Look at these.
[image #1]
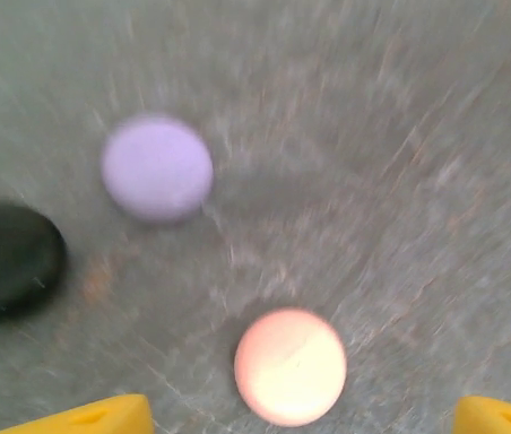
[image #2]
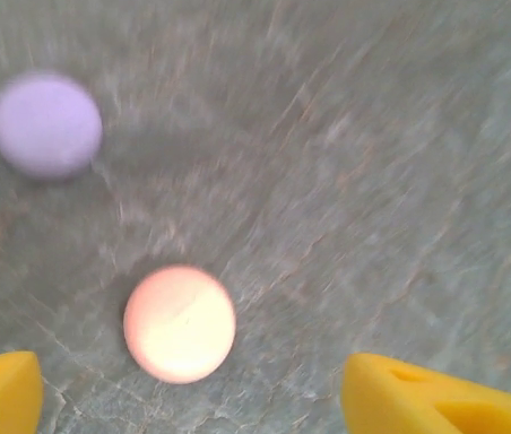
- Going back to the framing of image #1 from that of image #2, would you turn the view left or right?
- left
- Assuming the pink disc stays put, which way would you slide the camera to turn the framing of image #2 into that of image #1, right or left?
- left
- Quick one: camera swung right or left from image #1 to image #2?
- right
